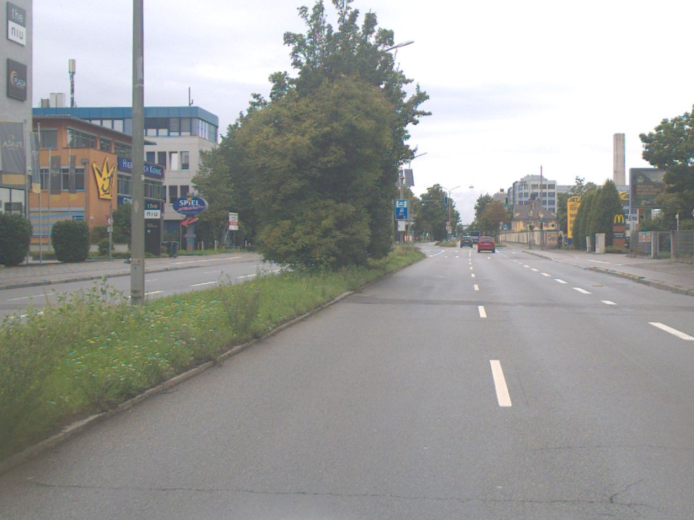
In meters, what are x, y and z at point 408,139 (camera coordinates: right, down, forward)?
(2.20, -4.17, 32.23)

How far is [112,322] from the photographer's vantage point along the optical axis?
956 centimetres

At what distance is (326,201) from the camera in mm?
26574

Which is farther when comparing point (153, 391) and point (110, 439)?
point (153, 391)

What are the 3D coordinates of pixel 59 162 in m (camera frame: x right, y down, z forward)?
(-19.03, -6.25, 61.08)

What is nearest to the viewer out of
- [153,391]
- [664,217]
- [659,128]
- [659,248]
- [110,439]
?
[110,439]

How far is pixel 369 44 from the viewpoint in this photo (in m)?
29.0

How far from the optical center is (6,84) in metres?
52.0

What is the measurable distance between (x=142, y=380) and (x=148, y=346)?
4.52 feet

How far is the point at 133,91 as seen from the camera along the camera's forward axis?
12.0 metres

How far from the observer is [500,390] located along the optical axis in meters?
9.00

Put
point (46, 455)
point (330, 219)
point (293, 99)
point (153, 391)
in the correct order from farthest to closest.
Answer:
point (293, 99) → point (330, 219) → point (153, 391) → point (46, 455)

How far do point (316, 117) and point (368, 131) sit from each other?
2.16m

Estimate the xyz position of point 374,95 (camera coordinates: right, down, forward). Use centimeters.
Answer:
(82, -463, 2624)

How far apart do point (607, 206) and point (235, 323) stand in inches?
2781

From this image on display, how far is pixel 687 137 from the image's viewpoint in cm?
4407

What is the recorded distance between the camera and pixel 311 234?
25454 mm

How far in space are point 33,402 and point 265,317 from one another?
8241mm

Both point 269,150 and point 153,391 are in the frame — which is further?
point 269,150

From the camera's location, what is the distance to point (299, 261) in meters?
25.4

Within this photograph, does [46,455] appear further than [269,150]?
No

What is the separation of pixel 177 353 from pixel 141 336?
2.18 ft

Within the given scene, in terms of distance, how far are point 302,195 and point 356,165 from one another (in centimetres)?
191
